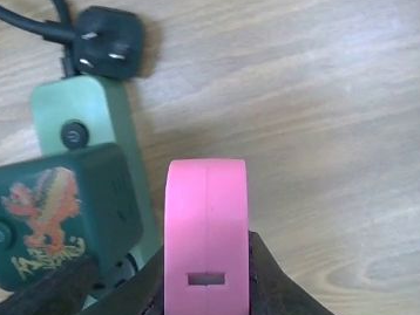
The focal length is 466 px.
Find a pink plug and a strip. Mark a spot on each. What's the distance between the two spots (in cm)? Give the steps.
Pink plug: pixel (207, 308), depth ≈ 9.1 cm
Strip: pixel (83, 110), depth ≈ 24.9 cm
Gap in the image plane ≈ 9.8 cm
Depth gap = 24.9 - 9.1 = 15.8 cm
Total distance = √(gap in the image plane² + depth gap²) = √(9.8² + 15.8²) = 18.6 cm
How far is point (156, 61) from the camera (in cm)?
26.7
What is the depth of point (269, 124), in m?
0.265
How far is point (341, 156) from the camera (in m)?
0.263
